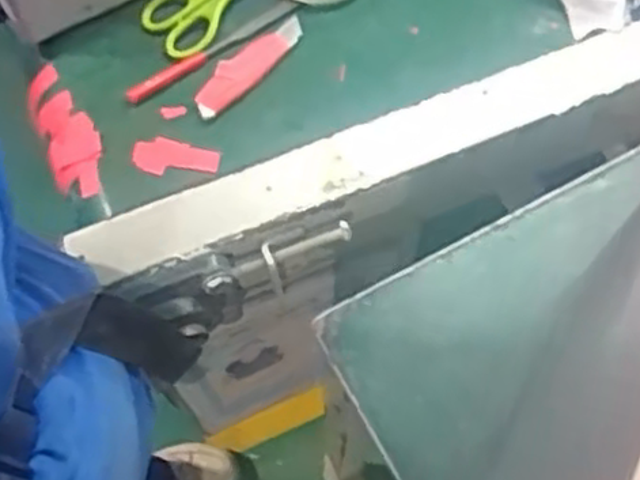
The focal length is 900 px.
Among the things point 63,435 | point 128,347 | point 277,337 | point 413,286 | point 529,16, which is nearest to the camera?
point 63,435

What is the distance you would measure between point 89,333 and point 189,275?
0.12m

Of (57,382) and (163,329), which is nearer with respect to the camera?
(57,382)

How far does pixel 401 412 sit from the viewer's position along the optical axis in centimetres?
56.1

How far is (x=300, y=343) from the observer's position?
2.694 feet

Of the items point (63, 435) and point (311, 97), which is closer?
point (63, 435)

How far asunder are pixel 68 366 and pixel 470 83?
0.34m

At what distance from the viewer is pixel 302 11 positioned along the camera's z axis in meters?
0.66

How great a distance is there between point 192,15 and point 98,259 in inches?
7.61

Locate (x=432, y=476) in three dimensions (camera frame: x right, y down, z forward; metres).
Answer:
(0.069, 0.145, 0.546)

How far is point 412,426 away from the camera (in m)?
0.56

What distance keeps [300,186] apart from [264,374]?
29.7 centimetres

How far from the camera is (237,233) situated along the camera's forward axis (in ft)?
1.93

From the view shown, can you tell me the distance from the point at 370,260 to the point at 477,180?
0.10 meters

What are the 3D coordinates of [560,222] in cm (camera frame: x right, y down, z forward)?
(16.3, -1.2, 60.5)

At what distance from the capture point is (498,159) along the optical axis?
0.63 metres

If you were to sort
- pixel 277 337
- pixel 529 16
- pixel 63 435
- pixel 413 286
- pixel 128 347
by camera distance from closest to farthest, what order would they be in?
pixel 63 435
pixel 128 347
pixel 413 286
pixel 529 16
pixel 277 337

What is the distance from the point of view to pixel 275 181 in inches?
23.81

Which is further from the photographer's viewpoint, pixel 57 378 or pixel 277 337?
pixel 277 337

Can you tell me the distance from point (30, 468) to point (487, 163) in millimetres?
366

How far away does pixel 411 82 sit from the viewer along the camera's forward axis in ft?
2.10

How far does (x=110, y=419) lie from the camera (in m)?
0.47

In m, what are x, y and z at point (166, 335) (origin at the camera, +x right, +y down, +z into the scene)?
(-0.097, 0.061, 0.574)
